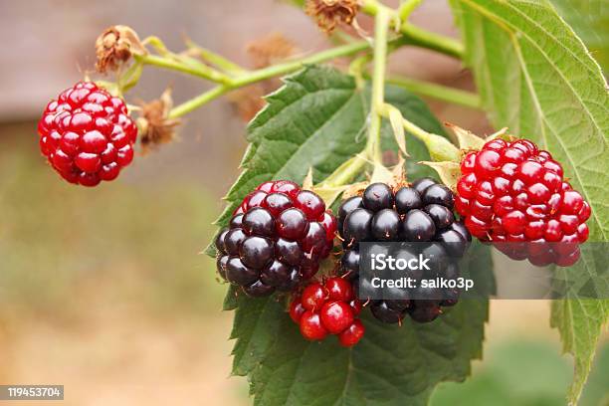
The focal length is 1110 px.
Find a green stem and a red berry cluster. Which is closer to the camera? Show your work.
Green stem: at (265, 75), depth ≈ 21.6 cm
Red berry cluster: at (521, 203), depth ≈ 16.8 cm
Compare the depths: 16.8 < 21.6
Closer: red berry cluster
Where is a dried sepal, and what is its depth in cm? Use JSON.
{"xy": [157, 122], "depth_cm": 21.8}
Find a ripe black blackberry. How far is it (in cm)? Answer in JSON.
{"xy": [405, 226], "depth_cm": 16.9}
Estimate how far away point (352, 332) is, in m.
0.179
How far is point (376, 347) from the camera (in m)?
0.200
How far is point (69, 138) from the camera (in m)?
0.190
